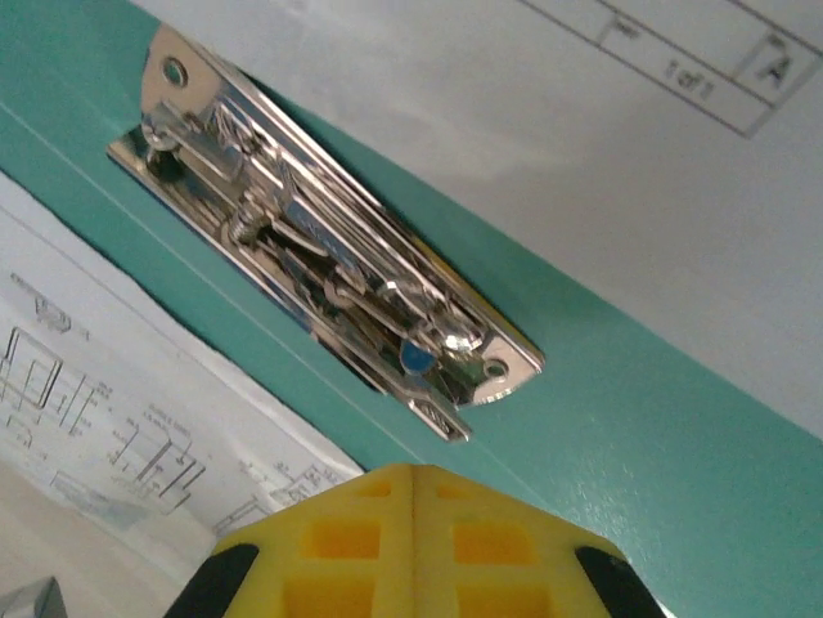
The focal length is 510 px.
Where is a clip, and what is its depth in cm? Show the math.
Position in the image: (328, 303)
Opposite edges: (142, 84), (499, 399)
Size in the image = sqrt((499 - 142)^2 + (399 - 84)^2) = 476 px
Physical size ≈ 10.0 cm
Distance from the camera = focal length * physical size / size in the image = 510 * 10.0 / 476 = 10.7 cm
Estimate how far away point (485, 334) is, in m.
0.11
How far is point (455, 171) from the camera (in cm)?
9.1
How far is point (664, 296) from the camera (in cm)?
9.1
